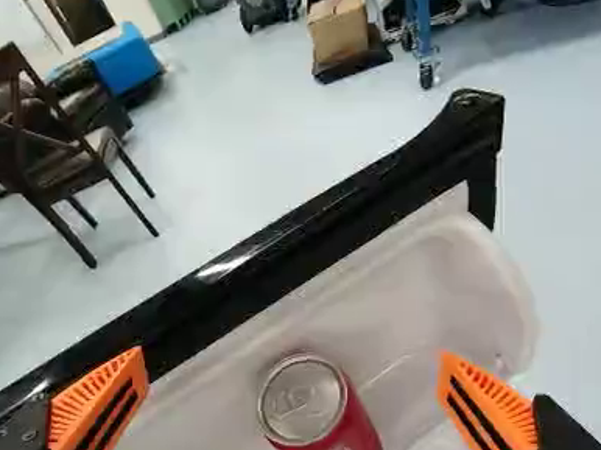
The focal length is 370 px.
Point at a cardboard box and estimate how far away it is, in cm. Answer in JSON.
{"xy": [338, 21], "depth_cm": 251.3}
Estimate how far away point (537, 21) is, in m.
2.183
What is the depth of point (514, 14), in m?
2.355
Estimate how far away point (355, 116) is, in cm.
209.5
